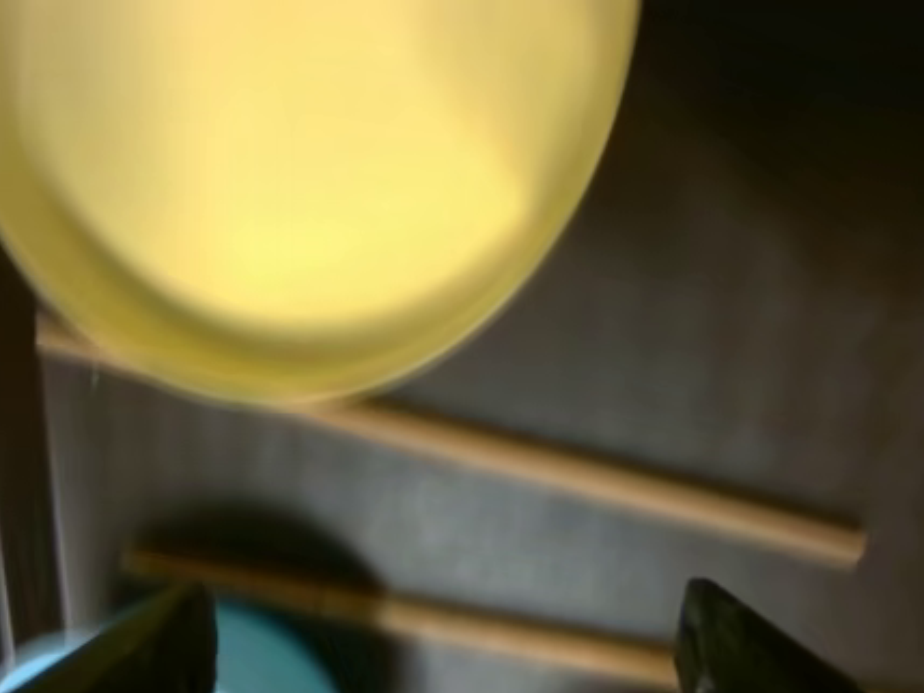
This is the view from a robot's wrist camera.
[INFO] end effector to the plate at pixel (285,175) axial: 0.13 m
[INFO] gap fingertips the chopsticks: 0.10 m
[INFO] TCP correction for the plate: 0.04 m left and 0.04 m up
